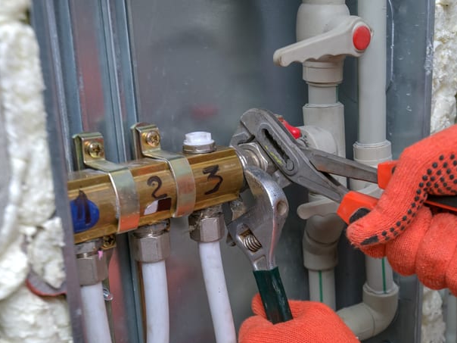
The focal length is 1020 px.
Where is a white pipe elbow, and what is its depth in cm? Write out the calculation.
Location: (371, 313)
Endpoints: (348, 327), (399, 294)
Size in pixels = sqrt((399 - 348)**2 + (327 - 294)**2) = 61 px
Real size ~ 5.7 cm
Depth = focal length * real size / size in pixels = 1020 * 5.7 / 61 = 95.3 cm
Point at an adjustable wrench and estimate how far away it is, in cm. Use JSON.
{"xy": [262, 247], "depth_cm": 79.7}
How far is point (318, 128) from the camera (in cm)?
86.2
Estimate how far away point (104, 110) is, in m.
0.753
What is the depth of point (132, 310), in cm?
81.1
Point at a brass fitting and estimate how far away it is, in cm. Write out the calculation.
Location: (147, 190)
Endpoints: (69, 201), (242, 172)
Size in pixels = sqrt((242 - 69)**2 + (201 - 172)**2) = 175 px
Real size ~ 12.3 cm
Depth = focal length * real size / size in pixels = 1020 * 12.3 / 175 = 71.7 cm
